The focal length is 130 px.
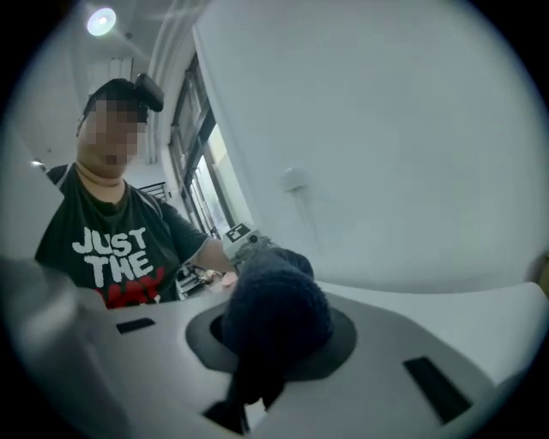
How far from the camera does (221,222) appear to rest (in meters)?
1.86

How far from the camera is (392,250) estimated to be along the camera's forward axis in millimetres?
369

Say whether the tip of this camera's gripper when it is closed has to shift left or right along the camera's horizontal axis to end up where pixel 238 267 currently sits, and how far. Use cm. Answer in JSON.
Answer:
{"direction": "left", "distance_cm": 6.8}

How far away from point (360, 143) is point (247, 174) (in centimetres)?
59.1

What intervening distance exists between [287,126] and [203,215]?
2.28 m

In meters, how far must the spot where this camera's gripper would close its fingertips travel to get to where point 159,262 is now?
0.29

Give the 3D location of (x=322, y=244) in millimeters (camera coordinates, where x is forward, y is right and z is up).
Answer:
(566, 213, -116)

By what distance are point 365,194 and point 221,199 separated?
1582mm

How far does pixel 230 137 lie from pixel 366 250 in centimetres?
95.4

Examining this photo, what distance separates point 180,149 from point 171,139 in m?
0.96

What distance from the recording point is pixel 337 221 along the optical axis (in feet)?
1.60

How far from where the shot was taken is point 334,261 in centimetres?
54.6

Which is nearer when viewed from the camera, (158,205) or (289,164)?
(158,205)

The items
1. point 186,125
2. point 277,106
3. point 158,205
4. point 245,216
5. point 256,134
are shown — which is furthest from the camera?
point 186,125

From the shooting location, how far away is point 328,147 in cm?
41.6

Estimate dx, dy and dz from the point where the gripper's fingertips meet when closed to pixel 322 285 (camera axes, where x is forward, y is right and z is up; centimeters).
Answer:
(44.7, 22.7, -25.7)

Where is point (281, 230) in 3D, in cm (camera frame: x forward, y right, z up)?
(69.9, 3.4, -5.9)

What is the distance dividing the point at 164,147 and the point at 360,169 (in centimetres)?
499.7

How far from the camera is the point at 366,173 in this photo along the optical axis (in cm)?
36.2

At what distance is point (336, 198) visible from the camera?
0.46 meters

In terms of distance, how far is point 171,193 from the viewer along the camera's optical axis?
10.541 feet

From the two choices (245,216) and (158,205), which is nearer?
(158,205)

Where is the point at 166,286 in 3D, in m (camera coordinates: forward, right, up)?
(0.235, -0.261, -0.162)

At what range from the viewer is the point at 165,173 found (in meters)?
3.08

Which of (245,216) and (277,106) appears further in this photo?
(245,216)

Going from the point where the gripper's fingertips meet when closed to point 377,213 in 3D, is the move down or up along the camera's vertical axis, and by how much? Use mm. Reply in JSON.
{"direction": "up", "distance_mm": 72}

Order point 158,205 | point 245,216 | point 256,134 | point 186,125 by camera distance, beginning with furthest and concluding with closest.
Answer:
point 186,125 → point 245,216 → point 256,134 → point 158,205
